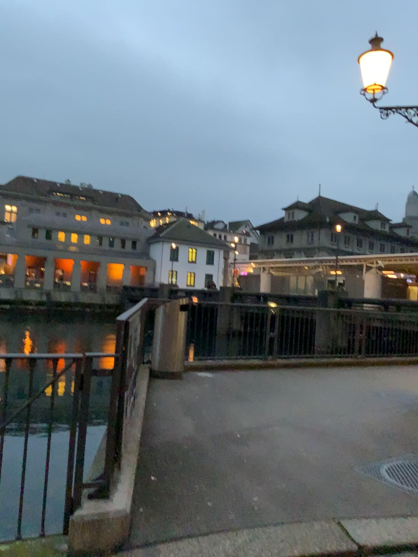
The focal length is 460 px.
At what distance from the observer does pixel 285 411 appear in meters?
4.97

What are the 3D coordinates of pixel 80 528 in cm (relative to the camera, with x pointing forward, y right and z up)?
(242, -67, -134)

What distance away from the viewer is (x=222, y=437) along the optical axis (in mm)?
4094

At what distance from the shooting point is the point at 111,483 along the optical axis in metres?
2.71

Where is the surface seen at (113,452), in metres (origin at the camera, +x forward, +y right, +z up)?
(2.77, -0.57, -1.08)

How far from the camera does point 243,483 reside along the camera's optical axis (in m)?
3.26

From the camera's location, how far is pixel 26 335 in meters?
2.42

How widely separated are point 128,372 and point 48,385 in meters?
0.48

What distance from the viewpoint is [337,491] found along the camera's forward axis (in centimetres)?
323

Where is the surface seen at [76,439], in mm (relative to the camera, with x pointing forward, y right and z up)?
(2506, -716, -907)

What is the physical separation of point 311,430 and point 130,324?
2561mm

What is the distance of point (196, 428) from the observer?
428 centimetres

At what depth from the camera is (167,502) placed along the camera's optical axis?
292 cm

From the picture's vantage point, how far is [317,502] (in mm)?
3045

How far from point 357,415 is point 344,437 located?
0.67m
